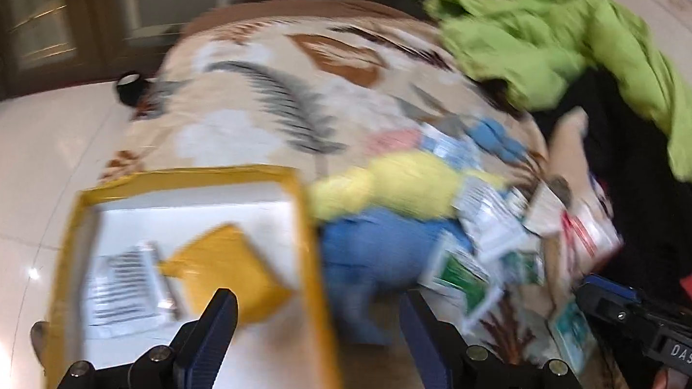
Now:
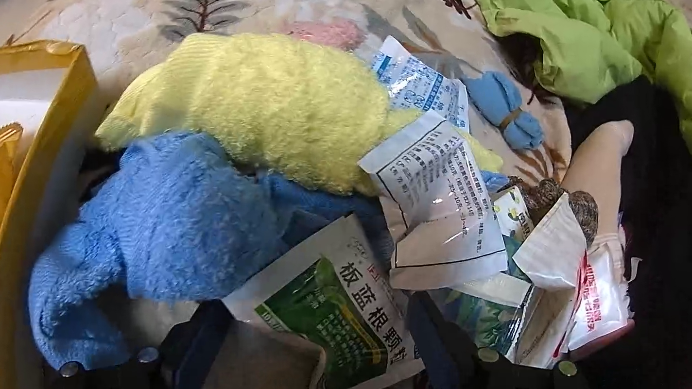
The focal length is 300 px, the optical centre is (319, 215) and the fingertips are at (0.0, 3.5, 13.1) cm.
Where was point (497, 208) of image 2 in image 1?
[508, 204]
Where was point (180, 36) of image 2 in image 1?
[307, 148]
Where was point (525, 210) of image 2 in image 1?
[524, 199]
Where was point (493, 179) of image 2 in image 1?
[503, 192]
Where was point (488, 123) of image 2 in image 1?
[488, 153]
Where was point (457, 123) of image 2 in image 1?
[475, 166]
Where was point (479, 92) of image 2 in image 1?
[480, 137]
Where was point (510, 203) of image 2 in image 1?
[514, 197]
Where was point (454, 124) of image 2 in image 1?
[475, 168]
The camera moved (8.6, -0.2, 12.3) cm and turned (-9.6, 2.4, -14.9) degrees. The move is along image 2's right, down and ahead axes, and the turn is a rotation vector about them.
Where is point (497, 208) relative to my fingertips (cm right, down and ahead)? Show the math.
Match in image 1: (508, 204)
Lens distortion: too large to triangulate
Estimated depth ≈ 15.5 cm
Right of the camera ≈ 10.6 cm
Down from the camera ≈ -0.4 cm
Offset = (right, down, depth) − fingertips = (10.6, -0.4, 15.5) − (0.0, 3.5, 13.1) = (10.6, -3.9, 2.4) cm
Between the fingers? no
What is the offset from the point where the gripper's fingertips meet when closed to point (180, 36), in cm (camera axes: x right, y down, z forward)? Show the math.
Match in image 1: (307, 148)
Lens distortion: too large to triangulate
Estimated depth ≈ 14.8 cm
Right of the camera ≈ -8.7 cm
Down from the camera ≈ -11.2 cm
Offset = (right, down, depth) − fingertips = (-8.7, -11.2, 14.8) − (0.0, 3.5, 13.1) = (-8.7, -14.7, 1.7) cm
Between the fingers? no
